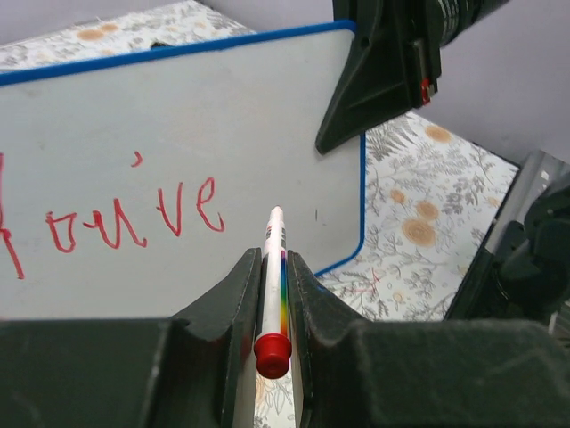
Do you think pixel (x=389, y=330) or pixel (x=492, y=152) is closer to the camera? pixel (x=389, y=330)
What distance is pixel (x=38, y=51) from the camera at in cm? Somewhere near 52.6 cm.
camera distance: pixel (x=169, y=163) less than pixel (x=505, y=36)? Yep.
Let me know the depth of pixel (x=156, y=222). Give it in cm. Estimated at 23.8 cm.
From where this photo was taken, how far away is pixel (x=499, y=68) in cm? The depth is 51.5 cm.
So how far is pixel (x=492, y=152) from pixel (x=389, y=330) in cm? They're about 65.3 cm apart.
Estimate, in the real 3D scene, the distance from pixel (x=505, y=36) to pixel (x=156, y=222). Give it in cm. Roughly 54.2 cm in a straight line.
